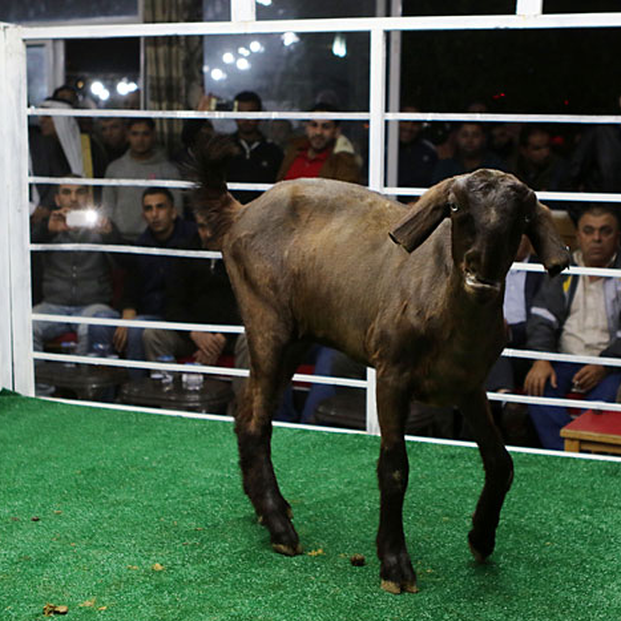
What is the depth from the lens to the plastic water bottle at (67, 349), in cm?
611.7
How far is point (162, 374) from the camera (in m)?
5.684
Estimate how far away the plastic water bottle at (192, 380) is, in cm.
563.1
